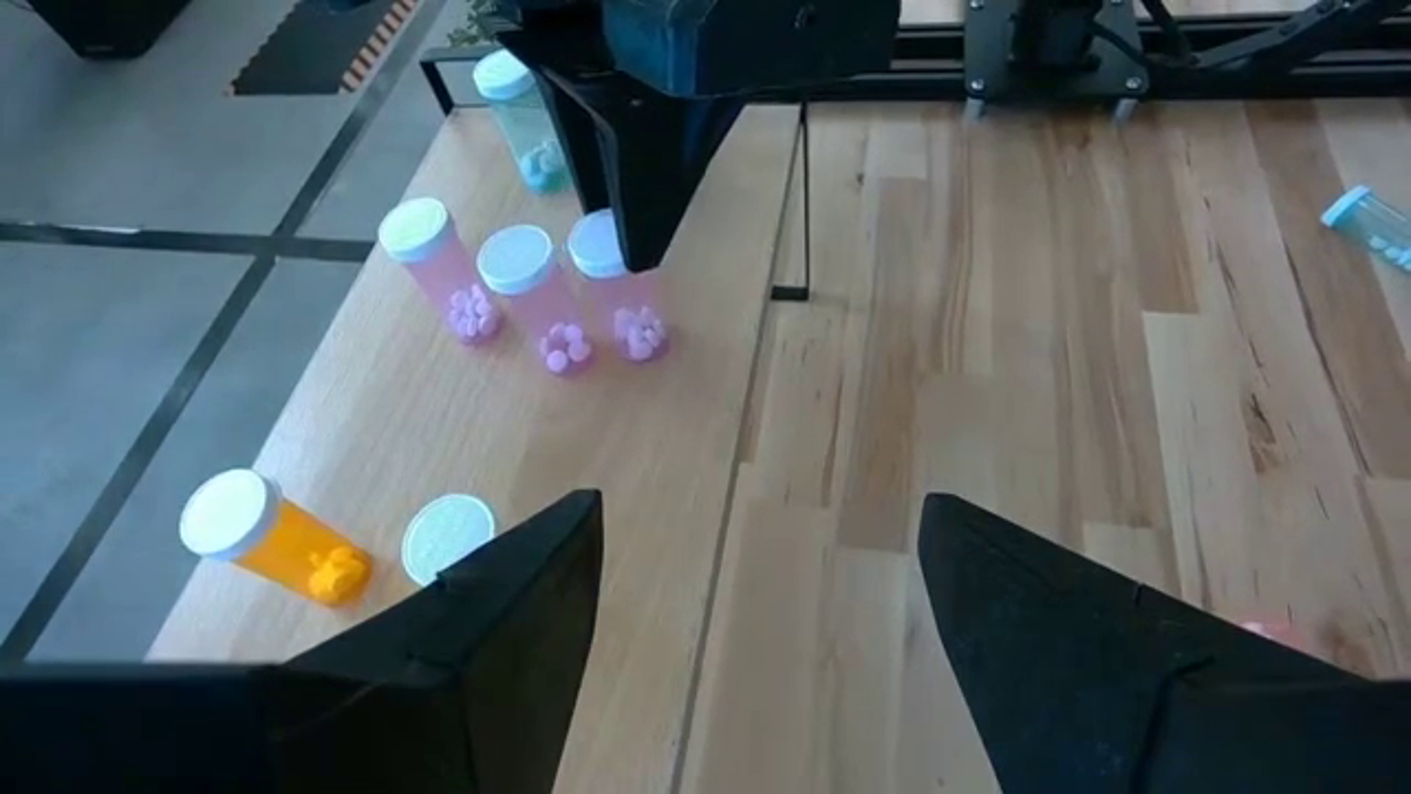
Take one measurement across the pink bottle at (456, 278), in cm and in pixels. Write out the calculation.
Actual size ~ 6.4 cm
Edges: (397, 206), (499, 330)
Size in pixels = sqrt((499 - 397)**2 + (330 - 206)**2) = 161 px
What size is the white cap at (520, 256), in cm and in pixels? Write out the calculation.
Actual size ~ 2.6 cm
Edges: (482, 276), (549, 243)
Size in pixels = sqrt((549 - 482)**2 + (276 - 243)**2) = 75 px
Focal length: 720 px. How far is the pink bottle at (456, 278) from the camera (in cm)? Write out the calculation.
Depth = focal length * actual size / size in pixels = 720 * 6.4 / 161 = 28.6 cm
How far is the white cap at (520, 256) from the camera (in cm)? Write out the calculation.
Depth = focal length * actual size / size in pixels = 720 * 2.6 / 75 = 25.0 cm
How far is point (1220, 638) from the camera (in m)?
0.064
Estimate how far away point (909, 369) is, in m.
0.439
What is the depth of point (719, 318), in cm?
29.2
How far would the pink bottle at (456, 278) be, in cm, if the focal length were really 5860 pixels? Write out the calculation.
Depth = focal length * actual size / size in pixels = 5860 * 6.4 / 161 = 232.9 cm
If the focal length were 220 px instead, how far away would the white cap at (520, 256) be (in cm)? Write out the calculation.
Depth = focal length * actual size / size in pixels = 220 * 2.6 / 75 = 7.6 cm
